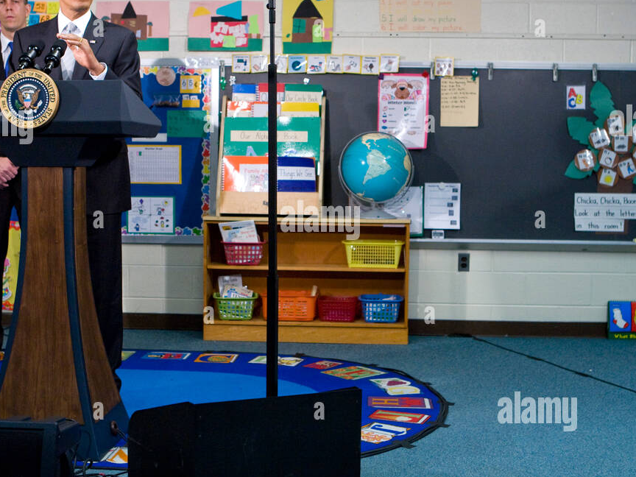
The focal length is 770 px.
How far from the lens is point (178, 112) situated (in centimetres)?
479

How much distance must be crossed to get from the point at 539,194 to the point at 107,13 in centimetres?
289

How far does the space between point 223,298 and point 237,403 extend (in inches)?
110

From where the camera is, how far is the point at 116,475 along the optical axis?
2.28m

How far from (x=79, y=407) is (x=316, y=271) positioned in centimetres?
258

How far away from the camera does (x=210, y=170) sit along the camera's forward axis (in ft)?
15.7

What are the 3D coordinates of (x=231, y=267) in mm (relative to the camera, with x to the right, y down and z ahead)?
(-514, 173, 4577)

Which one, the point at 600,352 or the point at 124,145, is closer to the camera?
the point at 124,145

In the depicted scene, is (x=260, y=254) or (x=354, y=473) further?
(x=260, y=254)

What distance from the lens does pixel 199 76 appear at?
477 cm

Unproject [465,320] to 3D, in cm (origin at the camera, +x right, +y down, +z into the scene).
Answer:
(93, 52, 482)

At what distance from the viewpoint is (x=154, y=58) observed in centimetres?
478

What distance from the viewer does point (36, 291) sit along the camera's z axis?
7.63ft

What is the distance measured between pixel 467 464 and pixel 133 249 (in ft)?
9.84

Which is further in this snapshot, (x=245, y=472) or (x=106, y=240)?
(x=106, y=240)

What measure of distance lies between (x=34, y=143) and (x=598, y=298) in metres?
3.65

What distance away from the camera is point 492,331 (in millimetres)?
4822

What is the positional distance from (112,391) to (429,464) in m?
1.05

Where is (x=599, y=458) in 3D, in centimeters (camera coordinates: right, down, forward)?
(94, 73, 254)

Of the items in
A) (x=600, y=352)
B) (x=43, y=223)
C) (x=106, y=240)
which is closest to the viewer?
(x=43, y=223)

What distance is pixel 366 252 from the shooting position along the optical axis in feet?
15.0

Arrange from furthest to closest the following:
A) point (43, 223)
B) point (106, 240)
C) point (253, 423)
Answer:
1. point (106, 240)
2. point (43, 223)
3. point (253, 423)

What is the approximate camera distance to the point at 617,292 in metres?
4.78
